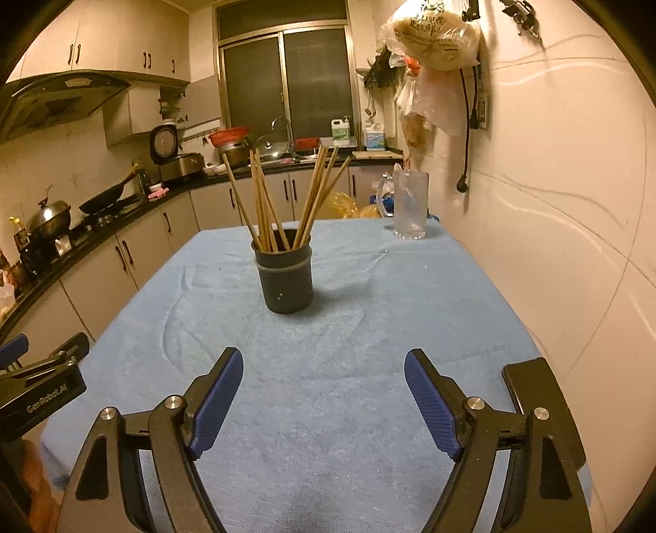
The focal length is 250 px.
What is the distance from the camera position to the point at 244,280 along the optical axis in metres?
0.448

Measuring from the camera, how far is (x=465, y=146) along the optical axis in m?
0.571

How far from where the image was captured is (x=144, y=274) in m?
1.091

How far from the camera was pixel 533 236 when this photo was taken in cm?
38.2

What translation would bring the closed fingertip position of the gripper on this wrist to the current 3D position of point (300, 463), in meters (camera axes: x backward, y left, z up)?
(-0.051, 0.021, -0.123)

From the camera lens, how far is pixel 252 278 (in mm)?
452

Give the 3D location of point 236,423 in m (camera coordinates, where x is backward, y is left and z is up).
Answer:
(-0.216, 0.088, -0.142)

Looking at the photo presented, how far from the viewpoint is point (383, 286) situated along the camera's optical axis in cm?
40.1

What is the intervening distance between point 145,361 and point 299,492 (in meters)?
0.273

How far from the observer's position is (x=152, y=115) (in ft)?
3.888

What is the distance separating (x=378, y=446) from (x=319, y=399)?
0.079m

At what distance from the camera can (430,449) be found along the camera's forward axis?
177 millimetres

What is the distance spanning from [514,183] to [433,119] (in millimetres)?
316

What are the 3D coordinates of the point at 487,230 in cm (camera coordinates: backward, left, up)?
(-57.6, -44.9, 14.5)

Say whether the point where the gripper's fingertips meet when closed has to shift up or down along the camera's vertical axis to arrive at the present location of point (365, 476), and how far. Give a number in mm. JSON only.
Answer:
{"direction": "down", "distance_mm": 128}

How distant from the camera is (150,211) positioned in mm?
1115

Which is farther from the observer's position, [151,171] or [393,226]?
[151,171]

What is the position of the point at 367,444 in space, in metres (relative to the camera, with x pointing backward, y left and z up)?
(-0.192, -0.039, -0.147)

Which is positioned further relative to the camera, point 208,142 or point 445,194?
point 208,142

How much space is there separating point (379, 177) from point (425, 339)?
1.341 m

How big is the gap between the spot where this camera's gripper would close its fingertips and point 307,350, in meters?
0.179

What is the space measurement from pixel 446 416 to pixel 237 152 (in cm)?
202.7

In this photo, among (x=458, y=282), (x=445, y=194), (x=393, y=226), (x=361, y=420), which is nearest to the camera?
(x=361, y=420)

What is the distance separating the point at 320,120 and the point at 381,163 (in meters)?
0.834

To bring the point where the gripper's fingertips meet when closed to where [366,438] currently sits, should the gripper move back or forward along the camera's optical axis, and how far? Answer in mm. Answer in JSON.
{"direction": "forward", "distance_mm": 69}

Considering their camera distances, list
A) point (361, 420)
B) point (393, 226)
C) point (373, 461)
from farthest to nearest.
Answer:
point (393, 226)
point (361, 420)
point (373, 461)

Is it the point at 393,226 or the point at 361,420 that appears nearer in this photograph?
the point at 361,420
